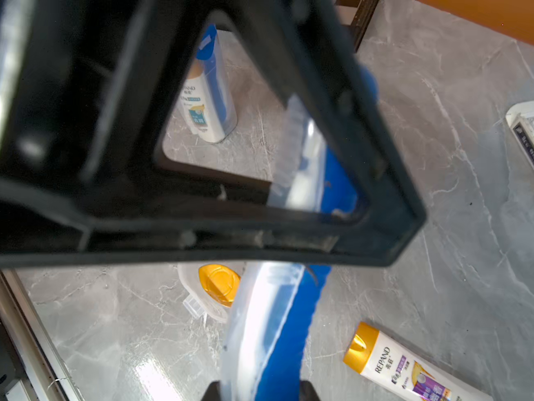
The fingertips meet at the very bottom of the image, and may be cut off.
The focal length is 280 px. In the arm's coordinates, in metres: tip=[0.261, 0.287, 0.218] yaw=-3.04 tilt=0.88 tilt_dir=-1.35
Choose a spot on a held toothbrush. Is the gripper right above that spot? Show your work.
Held toothbrush: pixel (271, 339)
Where the gripper would land: (261, 395)
Error right in the picture ≈ 0.006 m
Error up in the picture ≈ 0.014 m
Picture right, in the arm's axes = (cos(yaw), sin(yaw)) = (cos(-3.04), sin(-3.04)) = (-0.995, -0.101)
Picture up, in the arm's axes = (-sin(yaw), cos(yaw)) = (0.101, -0.995)
Move = error right × picture right + error up × picture up = 0.006 × (-0.995, -0.101) + 0.014 × (0.101, -0.995) = (-0.005, -0.015) m
Target = tip + move = (0.261, 0.287) + (-0.005, -0.015) = (0.256, 0.272) m
Distance to move = √((-0.005)² + (-0.015)²) = 0.016 m
Lined up (within 0.02 m)? 0.016 < 0.02, so yes
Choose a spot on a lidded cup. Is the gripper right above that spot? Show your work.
Lidded cup: pixel (212, 97)
Where the gripper would land: (261, 395)
Error right in the picture ≈ -0.081 m
Error up in the picture ≈ 0.291 m
Picture right, in the arm's axes = (cos(yaw), sin(yaw)) = (cos(-3.04), sin(-3.04)) = (-0.995, -0.101)
Picture up, in the arm's axes = (-sin(yaw), cos(yaw)) = (0.101, -0.995)
Move = error right × picture right + error up × picture up = -0.081 × (-0.995, -0.101) + 0.291 × (0.101, -0.995) = (0.110, -0.281) m
Target = tip + move = (0.261, 0.287) + (0.110, -0.281) = (0.371, 0.006) m
Distance to move = √(0.110² + (-0.281)²) = 0.302 m
Lined up (within 0.02 m)? 0.302 ≥ 0.02, so no
